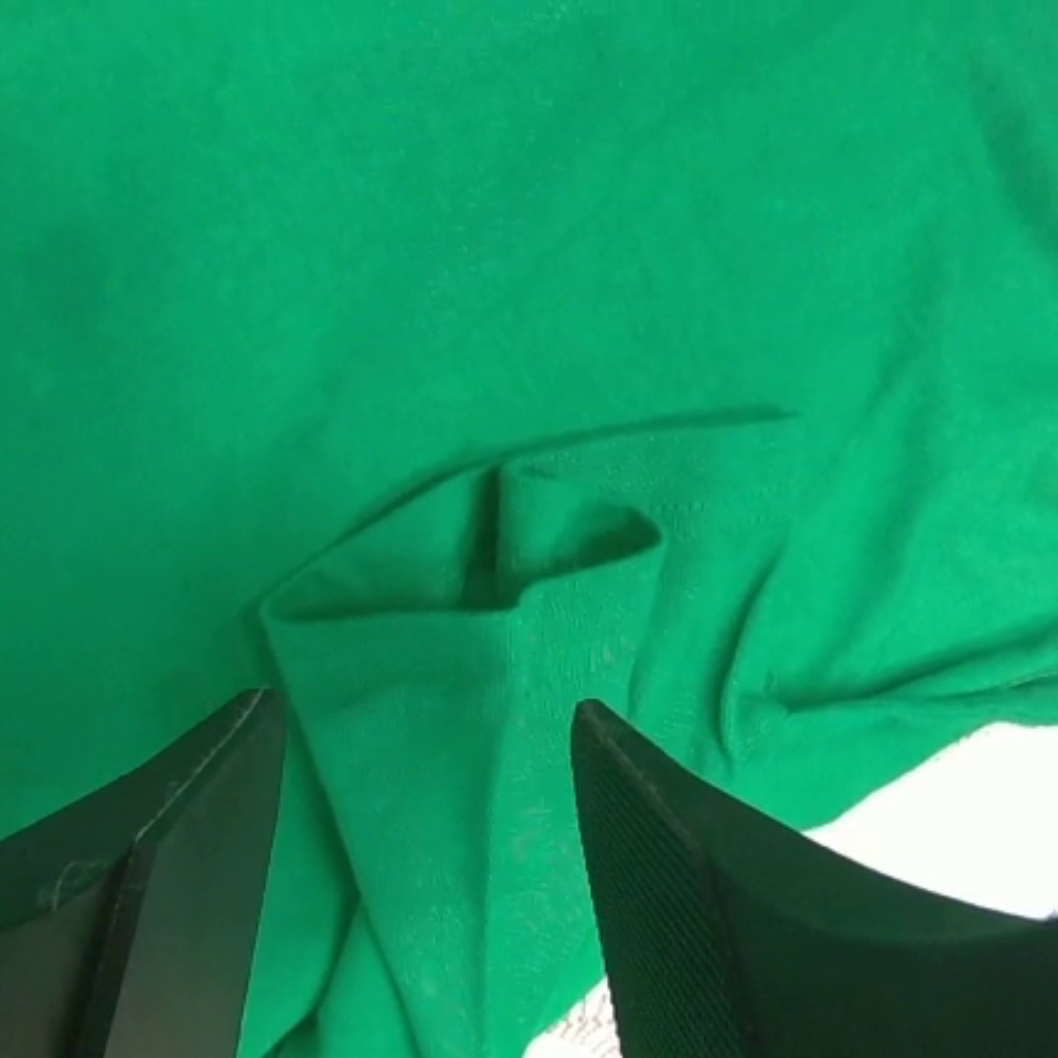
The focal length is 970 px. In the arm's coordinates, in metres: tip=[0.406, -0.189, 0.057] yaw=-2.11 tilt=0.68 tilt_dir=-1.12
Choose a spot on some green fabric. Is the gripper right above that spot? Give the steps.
Green fabric: pixel (734, 370)
Going straight down, the gripper lands at: (364, 660)
Error right in the image ≈ 0.087 m
Error up in the image ≈ 0.046 m
Image right, in the arm's axes = (cos(yaw), sin(yaw)) = (cos(-2.11), sin(-2.11)) = (-0.513, -0.858)
Image up, in the arm's axes = (-sin(yaw), cos(yaw)) = (0.858, -0.513)
Move = error right × image right + error up × image up = 0.087 × (-0.513, -0.858) + 0.046 × (0.858, -0.513) = (-0.005, -0.098) m
New position = tip + move = (0.406, -0.189) + (-0.005, -0.098) = (0.401, -0.287) m
Length of the move = √((-0.005)² + (-0.098)²) = 0.098 m
Lined up (within 0.02 m)? 0.098 ≥ 0.02, so no
